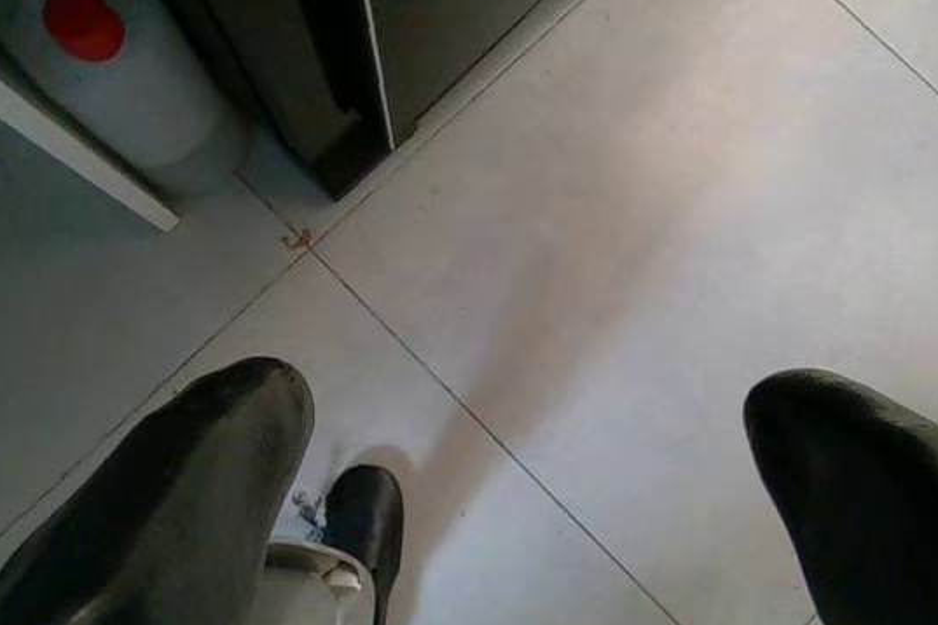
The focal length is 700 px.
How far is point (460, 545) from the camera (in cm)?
65.6
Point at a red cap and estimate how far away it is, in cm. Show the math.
Pixel: (105, 46)
Opposite edges: (61, 46), (105, 2)
Size in pixels = √((105 - 61)² + (46 - 2)²) = 62 px
True size ≈ 4.3 cm
Depth = focal length · true size / size in pixels = 700 · 4.3 / 62 = 48.5 cm
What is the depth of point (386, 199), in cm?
69.5
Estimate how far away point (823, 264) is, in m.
0.709
